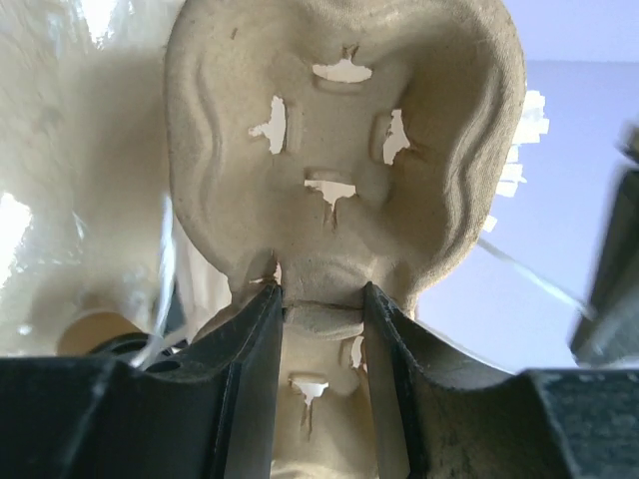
- how far is it point [280, 449] to point [438, 358]
Give it in inches. Reply in plain English.
- In the real scene, point [280, 449] and point [438, 358] are separated by 4.5 inches, point to point.
- what's the gap in depth from point [62, 17] to point [446, 336]
Give it in inches. Reply in plain English.
- The camera's distance to point [446, 336] is greater than its distance to point [62, 17] by 16.3 inches.
- Tell me the distance from the camera to point [438, 358]. Give it in inches. Reply in plain English.
- Point [438, 358] is at a depth of 3.1 inches.
- Looking at this photo, what's the depth of point [145, 177] (inches)? Reply in plain English.
- The camera's distance to point [145, 177] comes out to 14.8 inches.
- Next: depth of point [577, 177] minus depth of point [189, 42]. Give it in inches. Reply in plain English.
- Along the optical axis, point [577, 177] is offset behind point [189, 42] by 20.9 inches.
- Judge whether point [280, 449] lies more than 3 inches away from the camera.
- yes
- Measure point [62, 17] to point [446, 336], straight line. Give it in inches. Reply in plain English.
- Point [62, 17] and point [446, 336] are 26.8 inches apart.
